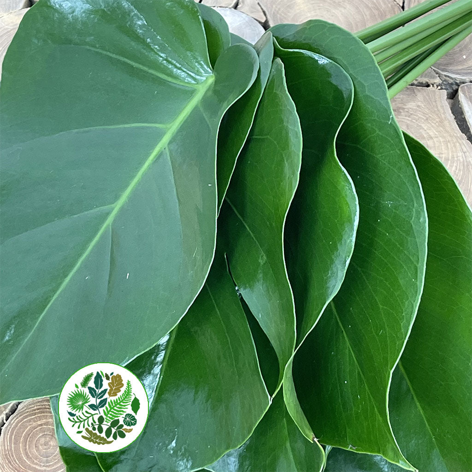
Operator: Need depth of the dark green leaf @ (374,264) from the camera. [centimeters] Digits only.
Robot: 39.1
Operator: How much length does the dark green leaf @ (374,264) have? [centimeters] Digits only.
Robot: 23.6
